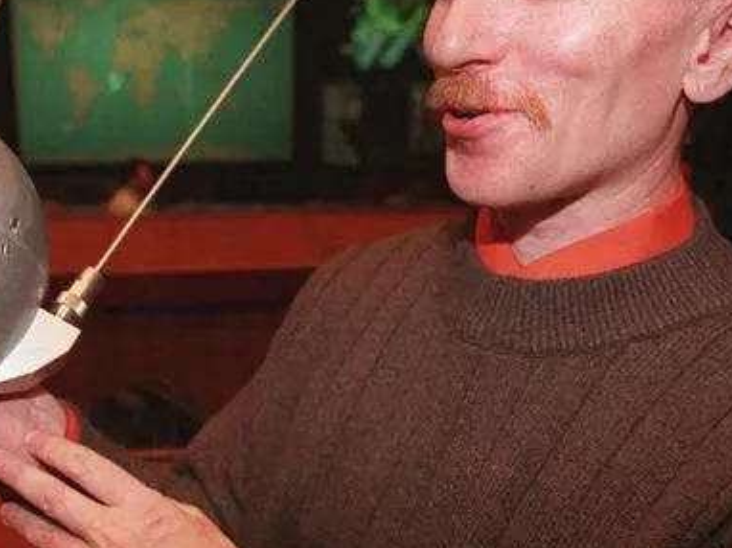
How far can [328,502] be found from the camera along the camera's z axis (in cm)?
122

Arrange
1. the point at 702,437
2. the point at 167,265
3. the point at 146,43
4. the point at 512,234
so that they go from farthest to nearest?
the point at 146,43, the point at 167,265, the point at 512,234, the point at 702,437

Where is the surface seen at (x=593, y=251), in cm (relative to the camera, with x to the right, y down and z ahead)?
(26, -3, 116)

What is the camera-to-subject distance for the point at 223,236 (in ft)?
12.3

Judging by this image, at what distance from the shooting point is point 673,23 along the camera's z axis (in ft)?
3.53

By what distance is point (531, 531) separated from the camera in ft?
3.45

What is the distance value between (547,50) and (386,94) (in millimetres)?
9210

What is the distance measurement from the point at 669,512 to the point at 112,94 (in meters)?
9.95

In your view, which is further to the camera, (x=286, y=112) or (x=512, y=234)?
(x=286, y=112)

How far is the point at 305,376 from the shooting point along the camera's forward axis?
4.48ft

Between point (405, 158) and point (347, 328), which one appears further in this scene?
point (405, 158)

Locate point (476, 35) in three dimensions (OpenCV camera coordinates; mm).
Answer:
(119, -266, 1067)

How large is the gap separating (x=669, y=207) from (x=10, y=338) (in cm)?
79

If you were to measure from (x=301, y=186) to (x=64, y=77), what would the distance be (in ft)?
9.46

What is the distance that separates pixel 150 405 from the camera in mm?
3034

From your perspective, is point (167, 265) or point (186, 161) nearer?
point (167, 265)

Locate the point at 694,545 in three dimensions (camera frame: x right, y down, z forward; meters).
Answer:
(0.31, 0.26, 0.97)

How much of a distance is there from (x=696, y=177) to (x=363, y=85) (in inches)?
311

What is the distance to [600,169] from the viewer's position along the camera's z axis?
111cm

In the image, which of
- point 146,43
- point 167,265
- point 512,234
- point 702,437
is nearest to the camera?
point 702,437

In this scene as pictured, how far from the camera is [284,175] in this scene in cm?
1039

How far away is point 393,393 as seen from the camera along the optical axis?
1.22m

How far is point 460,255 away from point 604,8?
38 cm
